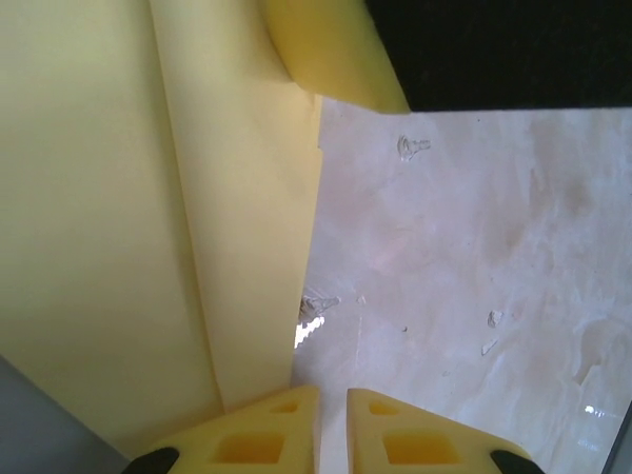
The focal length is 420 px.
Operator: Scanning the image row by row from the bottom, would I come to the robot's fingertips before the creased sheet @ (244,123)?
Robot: Yes
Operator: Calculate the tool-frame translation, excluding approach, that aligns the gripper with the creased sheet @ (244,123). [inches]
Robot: Left by 0.7 inches, then up by 2.3 inches
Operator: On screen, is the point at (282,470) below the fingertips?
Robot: Yes
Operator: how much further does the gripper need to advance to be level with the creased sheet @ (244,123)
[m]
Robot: 0.016 meters
